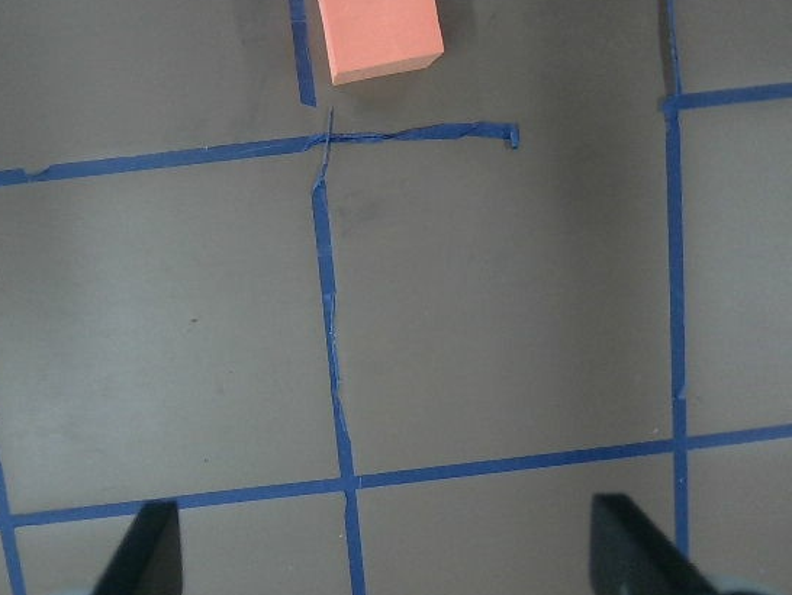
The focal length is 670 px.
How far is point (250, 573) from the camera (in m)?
0.481
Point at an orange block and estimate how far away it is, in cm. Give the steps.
Pixel: (379, 15)
Edges: (322, 24), (435, 5)
Size in pixels = sqrt((435 - 322)^2 + (24 - 5)^2) = 115 px
Physical size ≈ 6.2 cm
Depth = focal length * physical size / size in pixels = 670 * 6.2 / 115 = 36.1 cm
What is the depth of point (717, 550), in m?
0.487
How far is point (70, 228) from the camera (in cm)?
44.0
